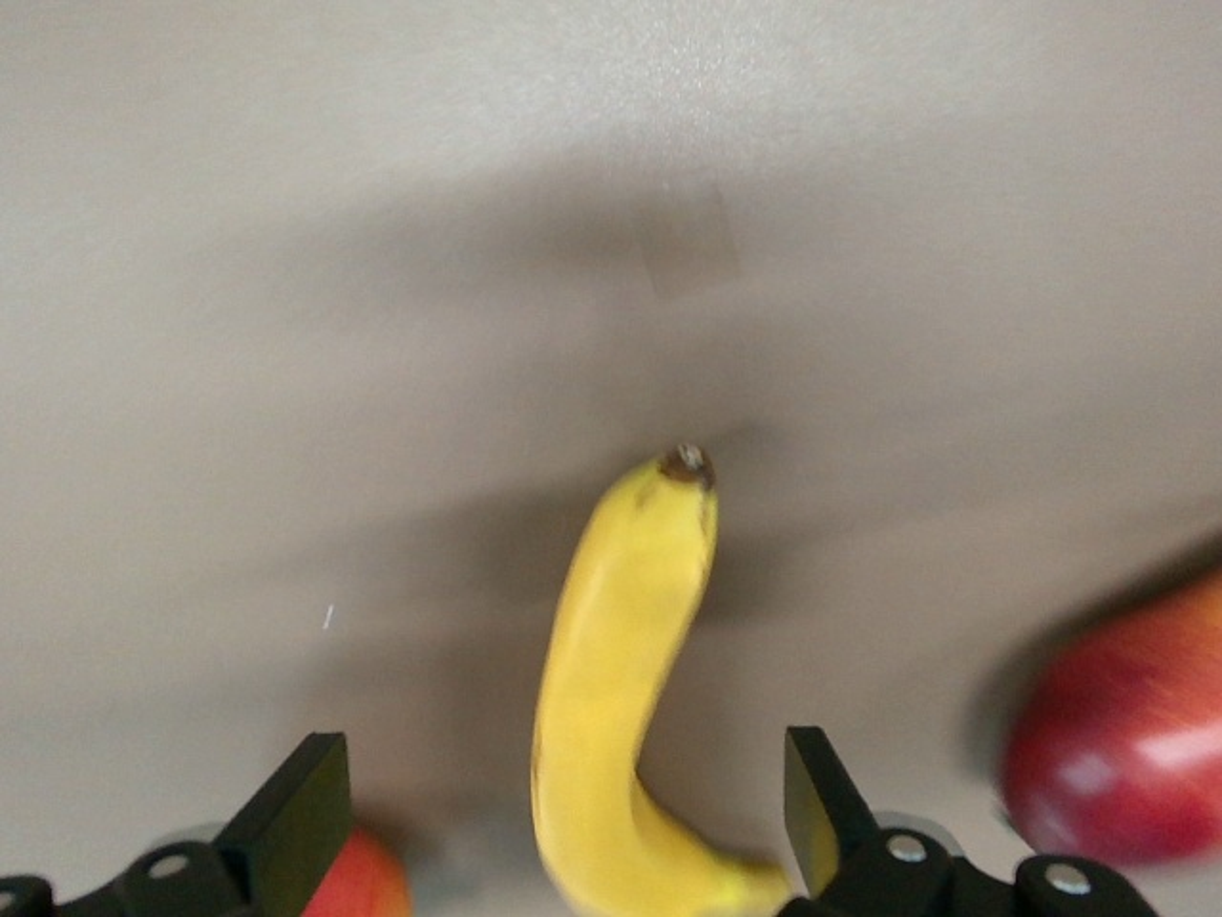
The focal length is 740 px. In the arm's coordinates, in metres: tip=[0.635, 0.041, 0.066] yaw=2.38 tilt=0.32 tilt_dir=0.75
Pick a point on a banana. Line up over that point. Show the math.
Banana: at (621, 858)
Going straight down, the gripper lands at: (583, 610)
Gap right in the image ≈ 0.009 m
Gap up in the image ≈ -0.095 m
Image right, in the arm's axes = (cos(yaw), sin(yaw)) = (cos(2.38), sin(2.38)) = (-0.724, 0.690)
Image up, in the arm's axes = (-sin(yaw), cos(yaw)) = (-0.690, -0.724)
Move = gap right * image right + gap up * image up = 0.009 * (-0.724, 0.690) + (-0.095) * (-0.690, -0.724) = (0.059, 0.075) m
Target = tip + move = (0.635, 0.041) + (0.059, 0.075) = (0.694, 0.116) m
Length of the move = sqrt(0.059^2 + 0.075^2) = 0.095 m
Already lined up (within 0.02 m)? 0.095 >= 0.02, so no
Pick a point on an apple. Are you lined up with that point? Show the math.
Apple: at (1114, 749)
Going straight down, the gripper lands at: (583, 610)
Gap right in the image ≈ 0.150 m
Gap up in the image ≈ -0.037 m
Image right, in the arm's axes = (cos(yaw), sin(yaw)) = (cos(2.38), sin(2.38)) = (-0.724, 0.690)
Image up, in the arm's axes = (-sin(yaw), cos(yaw)) = (-0.690, -0.724)
Move = gap right * image right + gap up * image up = 0.150 * (-0.724, 0.690) + (-0.037) * (-0.690, -0.724) = (-0.083, 0.130) m
Target = tip + move = (0.635, 0.041) + (-0.083, 0.130) = (0.552, 0.171) m
Length of the move = sqrt((-0.083)^2 + 0.130^2) = 0.154 m
Lined up (within 0.02 m)? 0.154 >= 0.02, so no
